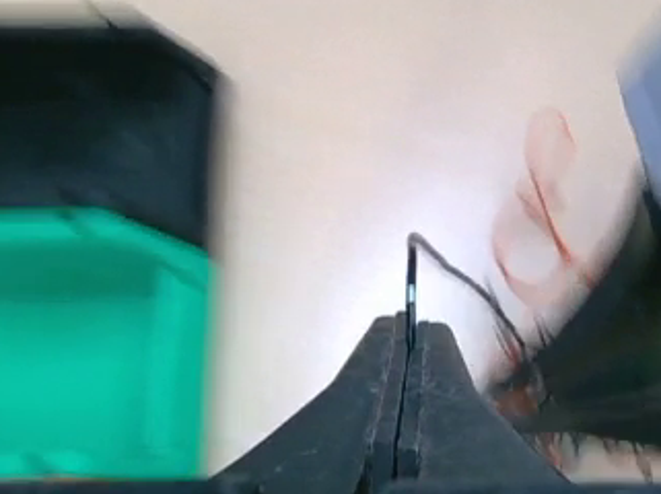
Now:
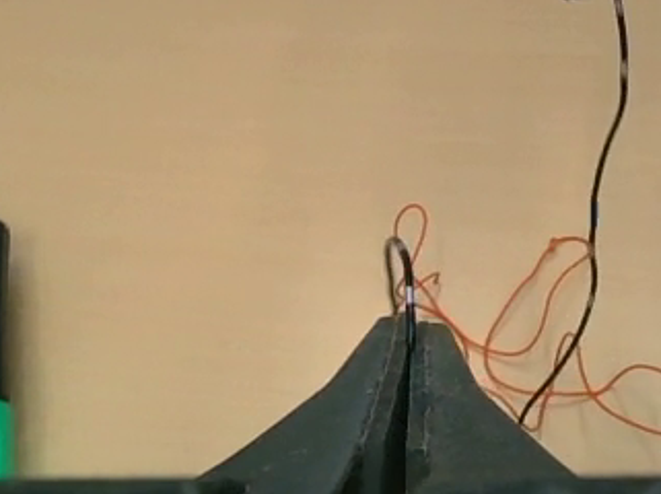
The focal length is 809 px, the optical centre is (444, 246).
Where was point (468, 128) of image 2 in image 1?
out of view
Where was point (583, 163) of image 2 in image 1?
out of view
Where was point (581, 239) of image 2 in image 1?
out of view
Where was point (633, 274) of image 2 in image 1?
out of view
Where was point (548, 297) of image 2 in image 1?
out of view
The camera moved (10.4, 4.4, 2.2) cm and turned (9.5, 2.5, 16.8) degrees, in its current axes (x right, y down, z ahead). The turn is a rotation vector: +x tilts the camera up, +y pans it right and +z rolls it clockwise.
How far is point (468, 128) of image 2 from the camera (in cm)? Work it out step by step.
Same point in image 1: out of view, so can't triangulate
Depth by eye ≈ 54.6 cm
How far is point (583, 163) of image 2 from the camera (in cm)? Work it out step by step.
Same point in image 1: out of view, so can't triangulate
Depth by eye ≈ 52.6 cm
